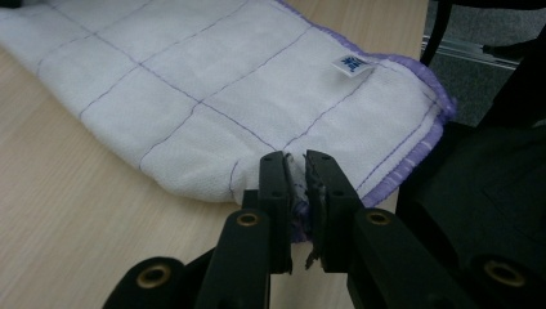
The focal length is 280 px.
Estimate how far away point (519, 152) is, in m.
0.203
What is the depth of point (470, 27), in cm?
112.3
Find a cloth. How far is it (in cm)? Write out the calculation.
Location: (200, 81)
Edges: (56, 97), (453, 105)
Span in pixels = √((453 - 56)² + (105 - 97)²) = 397 px
True span ≈ 19.0 cm
Distance from the camera = focal length · true span / span in pixels = 280 · 19.0 / 397 = 13.4 cm
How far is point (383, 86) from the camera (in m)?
0.124
